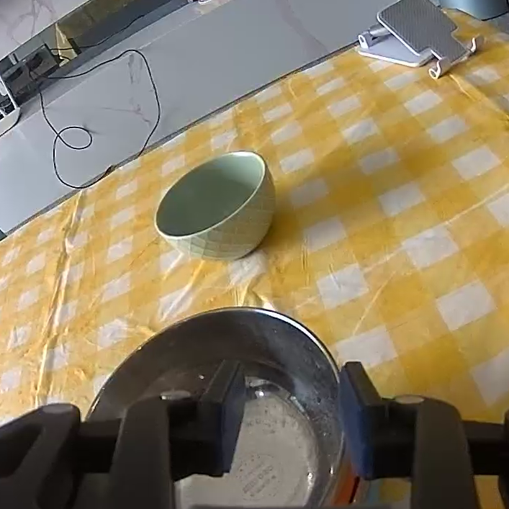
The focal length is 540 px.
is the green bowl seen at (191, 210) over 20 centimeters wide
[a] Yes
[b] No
b

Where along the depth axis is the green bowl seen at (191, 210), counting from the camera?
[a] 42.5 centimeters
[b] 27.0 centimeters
a

